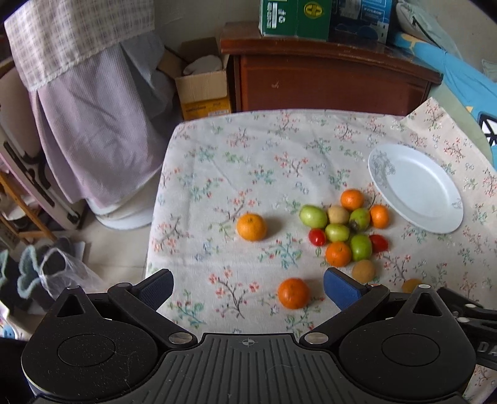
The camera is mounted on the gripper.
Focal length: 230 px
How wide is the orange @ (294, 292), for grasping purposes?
0.033 m

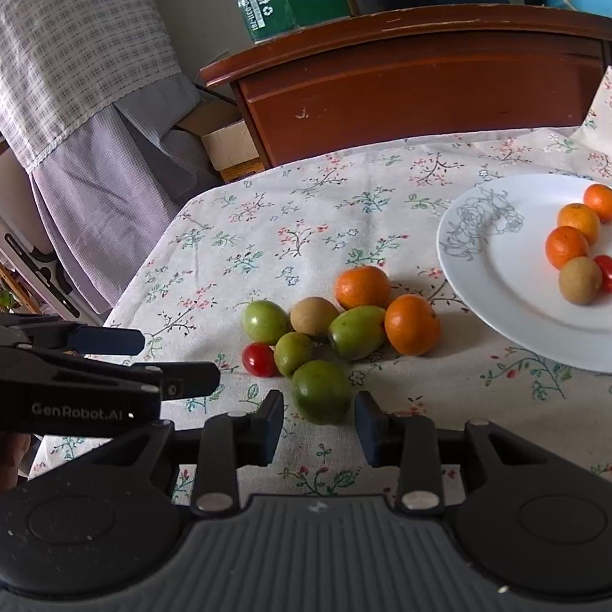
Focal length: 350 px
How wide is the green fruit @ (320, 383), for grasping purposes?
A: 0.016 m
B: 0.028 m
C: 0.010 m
B

